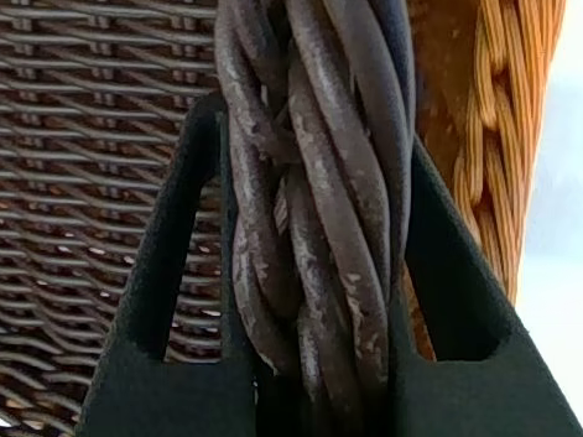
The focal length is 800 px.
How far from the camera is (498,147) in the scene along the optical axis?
0.156 m

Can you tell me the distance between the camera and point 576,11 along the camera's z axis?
258mm

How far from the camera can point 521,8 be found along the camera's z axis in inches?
5.64

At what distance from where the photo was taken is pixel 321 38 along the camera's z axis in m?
0.084

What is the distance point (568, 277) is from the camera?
0.288 m

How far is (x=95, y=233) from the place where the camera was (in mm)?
234

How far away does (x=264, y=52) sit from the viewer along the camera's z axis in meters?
0.087

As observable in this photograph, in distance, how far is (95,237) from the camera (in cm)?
23.4
